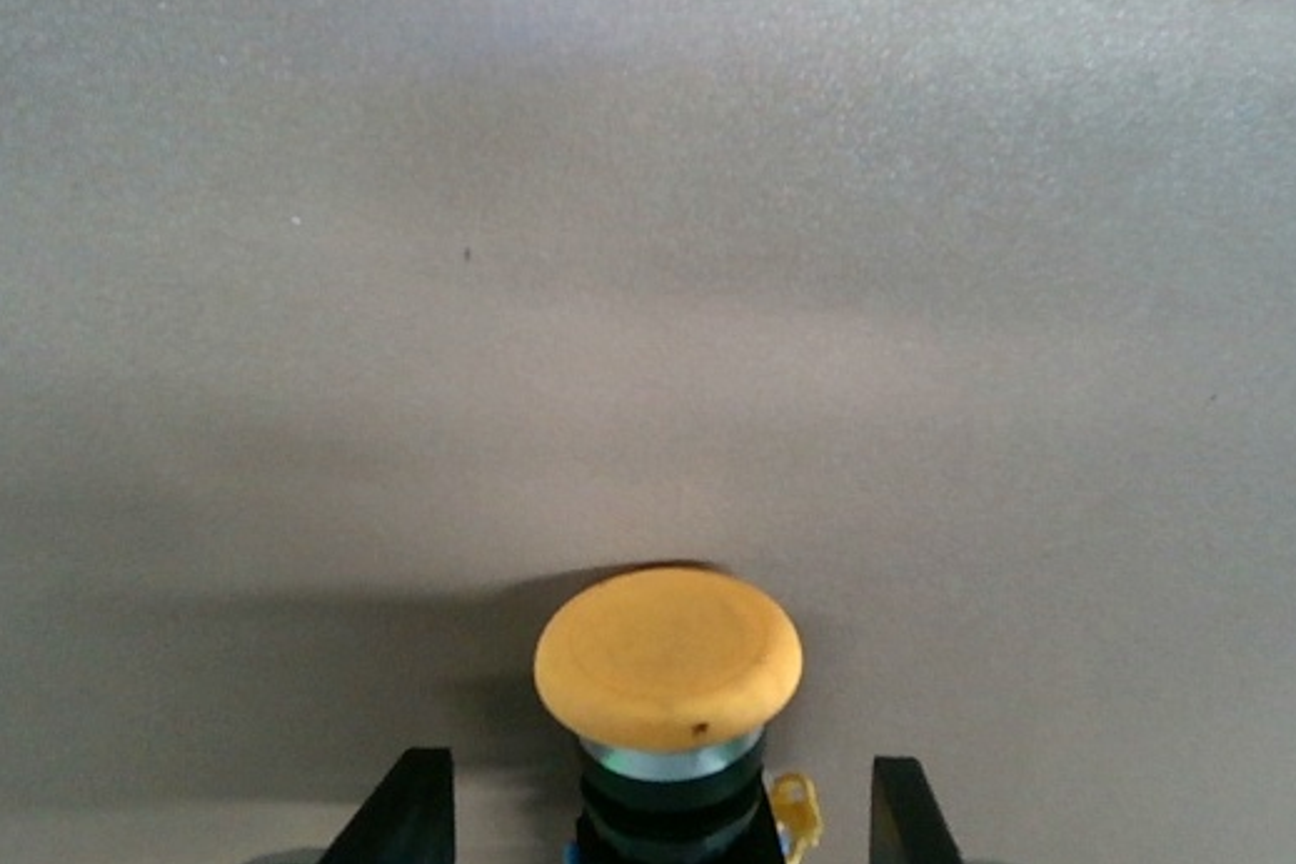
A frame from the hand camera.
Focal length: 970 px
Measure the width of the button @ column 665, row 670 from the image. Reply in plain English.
A gripper closing on the button @ column 665, row 670 needs an opening of about 3.8 cm.

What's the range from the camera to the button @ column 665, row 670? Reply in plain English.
From where the picture was taken, the button @ column 665, row 670 is about 13.4 cm away.

